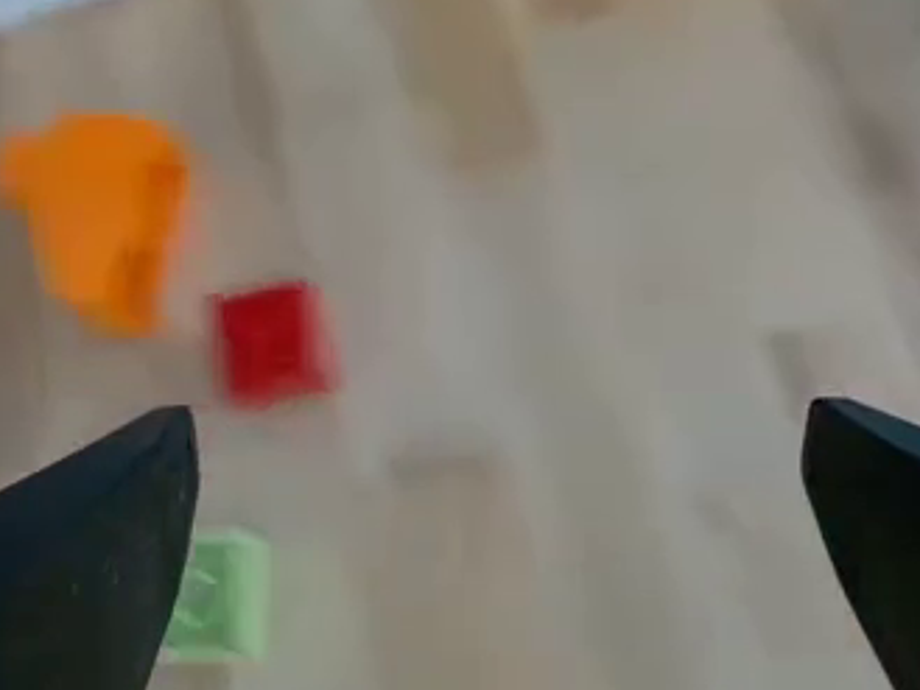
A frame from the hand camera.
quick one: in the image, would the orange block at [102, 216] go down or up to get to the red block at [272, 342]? down
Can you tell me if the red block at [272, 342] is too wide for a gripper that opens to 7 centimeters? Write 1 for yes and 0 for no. 0
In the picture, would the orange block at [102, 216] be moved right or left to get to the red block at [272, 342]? right
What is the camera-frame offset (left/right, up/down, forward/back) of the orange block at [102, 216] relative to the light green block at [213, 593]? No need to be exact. left by 4 centimeters, then up by 10 centimeters, then forward by 3 centimeters
